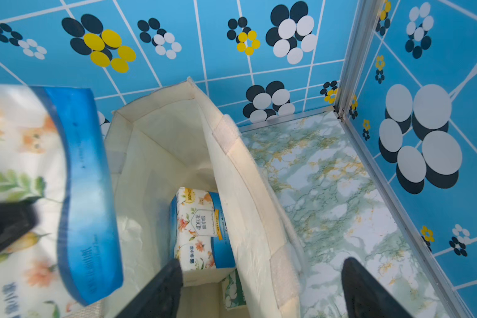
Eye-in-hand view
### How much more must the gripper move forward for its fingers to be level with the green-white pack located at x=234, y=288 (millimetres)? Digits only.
142

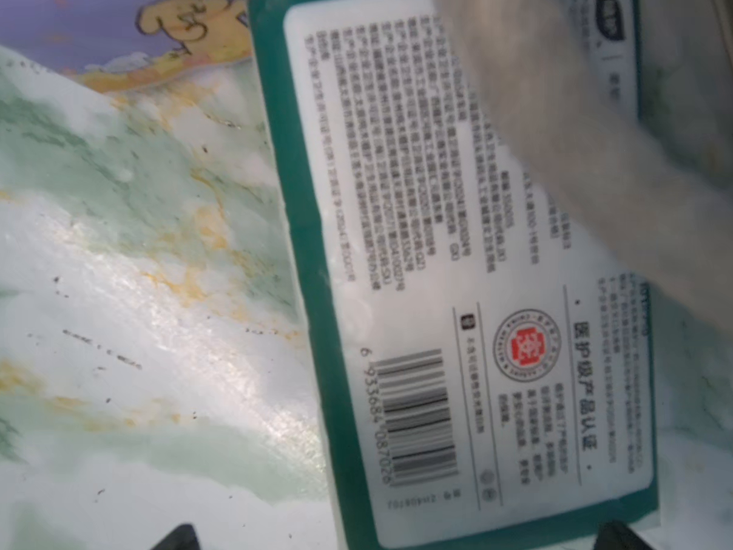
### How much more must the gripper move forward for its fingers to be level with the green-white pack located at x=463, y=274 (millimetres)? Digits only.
25

